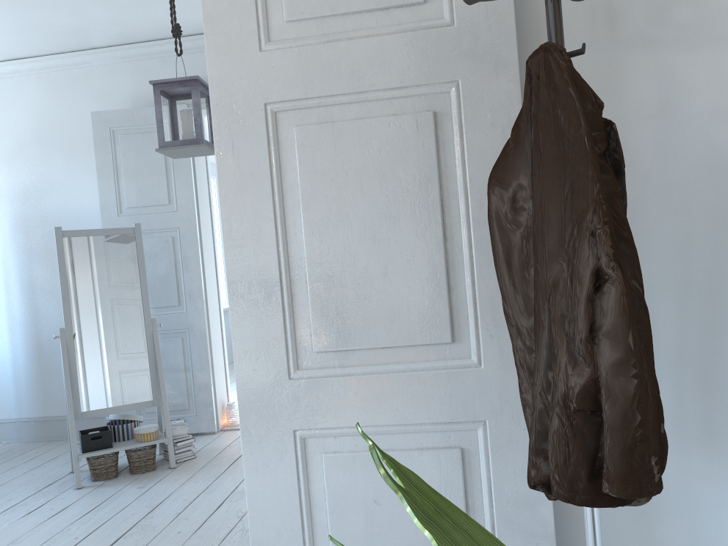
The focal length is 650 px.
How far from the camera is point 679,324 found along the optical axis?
1.40 meters

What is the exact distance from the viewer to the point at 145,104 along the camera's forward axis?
4.73 metres

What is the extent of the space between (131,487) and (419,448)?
272 centimetres

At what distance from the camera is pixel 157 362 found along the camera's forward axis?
399 centimetres

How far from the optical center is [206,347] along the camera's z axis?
462cm

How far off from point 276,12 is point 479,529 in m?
1.29

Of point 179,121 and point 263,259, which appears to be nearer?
point 263,259

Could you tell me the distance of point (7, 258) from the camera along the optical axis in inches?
193

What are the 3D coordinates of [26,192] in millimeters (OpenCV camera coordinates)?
(-2519, -599, 4878)

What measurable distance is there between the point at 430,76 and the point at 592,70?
1.17ft

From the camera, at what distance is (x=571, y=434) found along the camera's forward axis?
3.12 feet

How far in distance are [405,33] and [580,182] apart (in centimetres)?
61

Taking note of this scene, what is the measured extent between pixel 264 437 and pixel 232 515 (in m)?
1.82

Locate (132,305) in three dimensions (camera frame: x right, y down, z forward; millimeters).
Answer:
(-1420, 201, 4001)

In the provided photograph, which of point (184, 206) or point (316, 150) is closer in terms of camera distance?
point (316, 150)

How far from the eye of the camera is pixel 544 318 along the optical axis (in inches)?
39.9

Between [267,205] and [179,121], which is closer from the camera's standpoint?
[267,205]

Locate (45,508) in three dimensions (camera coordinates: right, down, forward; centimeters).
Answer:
(-165, 122, 336)

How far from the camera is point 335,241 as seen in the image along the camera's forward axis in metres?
1.41

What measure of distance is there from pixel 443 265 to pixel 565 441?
510mm

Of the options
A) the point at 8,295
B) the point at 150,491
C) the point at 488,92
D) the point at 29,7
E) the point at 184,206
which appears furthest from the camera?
the point at 8,295

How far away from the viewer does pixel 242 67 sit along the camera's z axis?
1426 mm

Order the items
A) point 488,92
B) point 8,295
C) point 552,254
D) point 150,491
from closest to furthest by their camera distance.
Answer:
point 552,254, point 488,92, point 150,491, point 8,295
